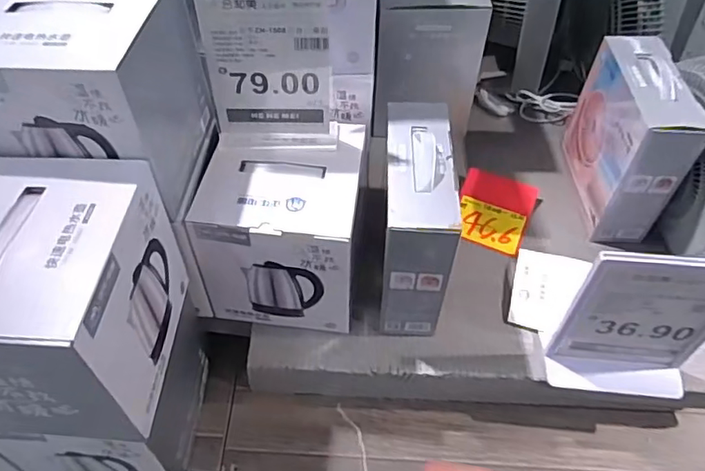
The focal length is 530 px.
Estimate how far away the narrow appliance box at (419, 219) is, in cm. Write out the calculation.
Edge pixels: (427, 104), (418, 335)
True span ≈ 29.6 cm
Apparent span = √((427 − 418)² + (335 − 104)²) = 231 px
Depth = focal length × true span ÷ apparent span = 530 × 29.6 ÷ 231 = 67.9 cm
